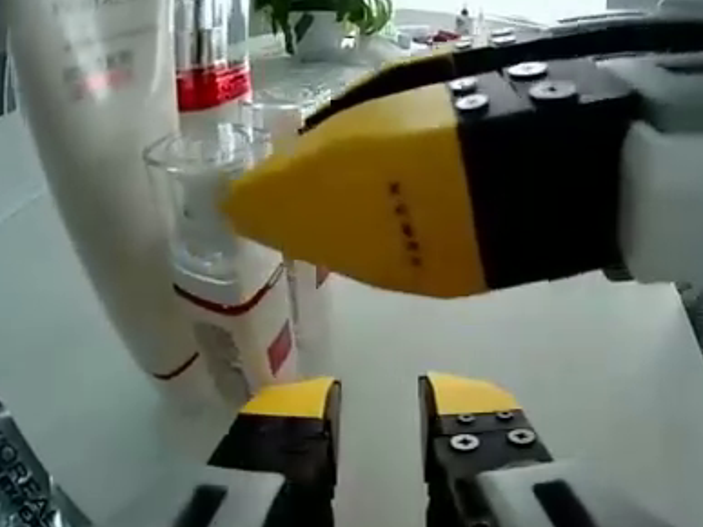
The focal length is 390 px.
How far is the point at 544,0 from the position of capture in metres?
1.647

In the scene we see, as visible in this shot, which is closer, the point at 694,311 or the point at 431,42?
the point at 694,311

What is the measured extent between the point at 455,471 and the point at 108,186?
0.106 m

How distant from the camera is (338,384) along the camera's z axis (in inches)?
4.57

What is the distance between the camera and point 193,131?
0.116m

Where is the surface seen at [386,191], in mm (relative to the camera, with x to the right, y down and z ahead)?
(5, -10, 51)

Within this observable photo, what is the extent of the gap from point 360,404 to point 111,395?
0.397 ft

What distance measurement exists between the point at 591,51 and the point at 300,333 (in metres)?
0.159

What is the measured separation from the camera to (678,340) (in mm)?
175

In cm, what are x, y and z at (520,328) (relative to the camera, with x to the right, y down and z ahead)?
(9.3, 3.9, 19.8)

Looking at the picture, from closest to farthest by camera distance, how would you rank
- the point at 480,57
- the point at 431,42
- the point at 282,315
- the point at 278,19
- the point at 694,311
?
the point at 480,57
the point at 282,315
the point at 694,311
the point at 278,19
the point at 431,42

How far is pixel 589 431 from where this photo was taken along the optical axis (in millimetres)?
143

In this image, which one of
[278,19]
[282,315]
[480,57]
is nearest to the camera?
[480,57]

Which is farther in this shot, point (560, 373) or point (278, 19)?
point (278, 19)

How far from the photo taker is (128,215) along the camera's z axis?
3.72 inches

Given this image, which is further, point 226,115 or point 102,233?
point 226,115

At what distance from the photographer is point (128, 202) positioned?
3.66 inches

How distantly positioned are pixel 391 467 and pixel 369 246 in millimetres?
120

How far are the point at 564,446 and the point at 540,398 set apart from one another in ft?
0.093

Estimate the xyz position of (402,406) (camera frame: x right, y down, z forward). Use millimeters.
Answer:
(22, 65, 164)

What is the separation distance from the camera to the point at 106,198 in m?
0.087

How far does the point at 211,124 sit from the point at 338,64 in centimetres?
78.7

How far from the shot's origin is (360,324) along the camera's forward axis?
203 millimetres
